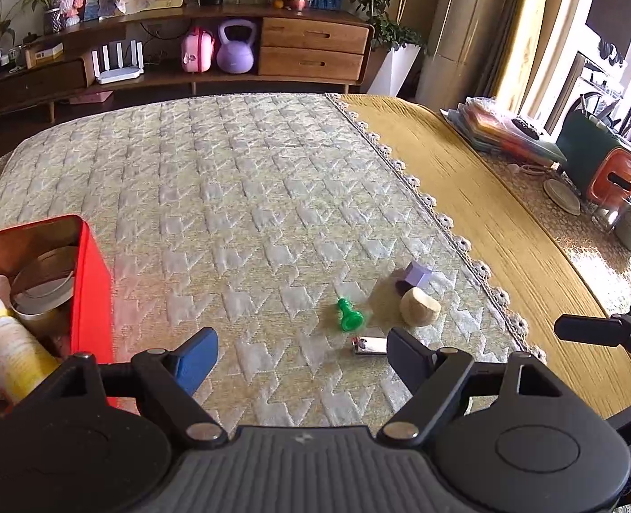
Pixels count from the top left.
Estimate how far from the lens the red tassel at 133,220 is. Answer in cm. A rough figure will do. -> not in the image
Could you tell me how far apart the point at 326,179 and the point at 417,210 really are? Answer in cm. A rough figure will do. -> 11 cm
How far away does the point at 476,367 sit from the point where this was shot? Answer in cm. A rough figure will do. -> 9 cm
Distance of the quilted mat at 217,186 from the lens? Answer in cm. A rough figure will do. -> 33 cm
